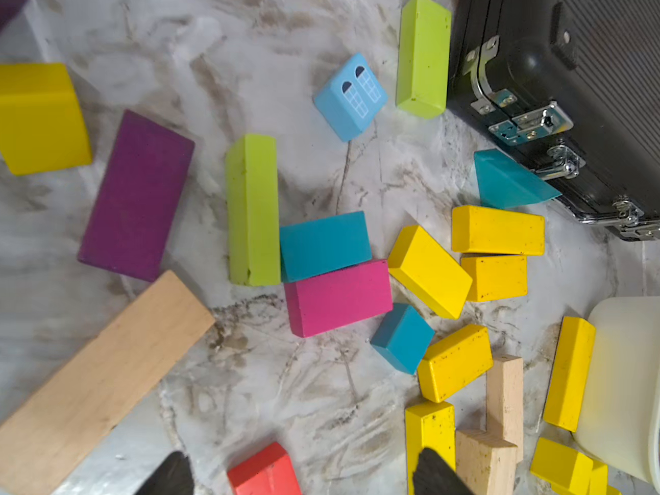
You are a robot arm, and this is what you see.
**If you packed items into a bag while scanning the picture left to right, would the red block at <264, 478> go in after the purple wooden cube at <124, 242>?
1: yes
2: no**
1

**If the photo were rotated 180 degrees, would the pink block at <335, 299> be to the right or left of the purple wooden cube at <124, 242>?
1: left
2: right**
1

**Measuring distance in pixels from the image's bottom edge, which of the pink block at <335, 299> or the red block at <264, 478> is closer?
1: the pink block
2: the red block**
2

